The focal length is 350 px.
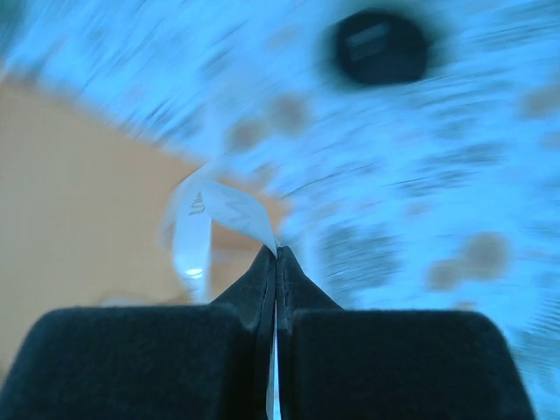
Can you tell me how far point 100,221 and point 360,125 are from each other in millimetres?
249

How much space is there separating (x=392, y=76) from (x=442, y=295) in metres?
0.200

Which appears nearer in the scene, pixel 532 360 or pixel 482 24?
pixel 482 24

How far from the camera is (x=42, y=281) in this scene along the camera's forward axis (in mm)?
313

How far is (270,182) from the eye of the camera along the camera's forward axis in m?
0.308

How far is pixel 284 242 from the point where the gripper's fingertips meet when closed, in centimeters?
16.3

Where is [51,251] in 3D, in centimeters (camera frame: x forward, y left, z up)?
(31.1, 21.0, -3.9)

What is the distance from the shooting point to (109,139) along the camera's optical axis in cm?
30.4

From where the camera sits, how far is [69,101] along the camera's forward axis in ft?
0.990

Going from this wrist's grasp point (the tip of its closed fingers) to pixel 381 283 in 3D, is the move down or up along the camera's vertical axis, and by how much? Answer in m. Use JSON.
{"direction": "down", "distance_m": 0.050}

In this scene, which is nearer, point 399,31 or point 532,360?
point 399,31

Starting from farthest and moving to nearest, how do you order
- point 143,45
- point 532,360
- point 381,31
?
1. point 532,360
2. point 143,45
3. point 381,31

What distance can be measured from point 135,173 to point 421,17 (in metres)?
0.281

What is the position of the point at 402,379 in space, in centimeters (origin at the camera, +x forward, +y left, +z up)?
(3.0, -1.1, -1.5)

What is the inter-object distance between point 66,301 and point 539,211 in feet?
1.447

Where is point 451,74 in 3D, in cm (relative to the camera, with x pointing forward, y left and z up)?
(30.2, -15.1, 11.9)

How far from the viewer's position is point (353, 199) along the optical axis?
30.9 centimetres

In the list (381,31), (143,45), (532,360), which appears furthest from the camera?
(532,360)

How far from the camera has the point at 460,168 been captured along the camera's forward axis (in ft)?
1.010

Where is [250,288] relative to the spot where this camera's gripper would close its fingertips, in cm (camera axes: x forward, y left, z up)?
(-5.5, 0.7, -0.3)

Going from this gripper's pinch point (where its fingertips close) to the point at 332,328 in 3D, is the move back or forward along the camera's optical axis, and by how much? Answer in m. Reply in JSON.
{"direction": "back", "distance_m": 0.116}

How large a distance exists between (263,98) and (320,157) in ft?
0.236

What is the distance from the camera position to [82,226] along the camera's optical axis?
0.309 m

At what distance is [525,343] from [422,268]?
123 mm

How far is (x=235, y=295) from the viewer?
8.9 cm

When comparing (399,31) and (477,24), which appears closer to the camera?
(399,31)

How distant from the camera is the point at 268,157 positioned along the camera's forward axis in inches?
12.07
